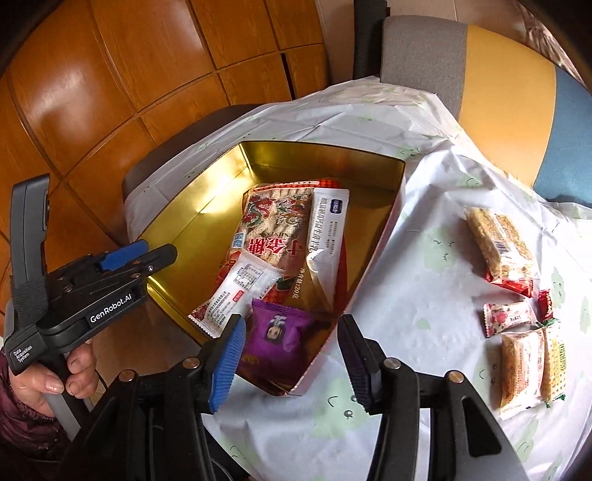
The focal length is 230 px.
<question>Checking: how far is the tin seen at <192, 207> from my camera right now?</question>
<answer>32.5 centimeters</answer>
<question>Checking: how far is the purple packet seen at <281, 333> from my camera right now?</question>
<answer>16.6 centimeters</answer>
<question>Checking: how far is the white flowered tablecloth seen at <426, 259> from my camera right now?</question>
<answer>20.8 centimeters</answer>
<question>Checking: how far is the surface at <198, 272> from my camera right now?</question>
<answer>26.9 centimeters</answer>
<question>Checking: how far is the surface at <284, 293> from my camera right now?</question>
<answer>20.9 centimeters</answer>
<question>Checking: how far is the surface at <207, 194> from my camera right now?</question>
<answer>33.9 centimeters</answer>
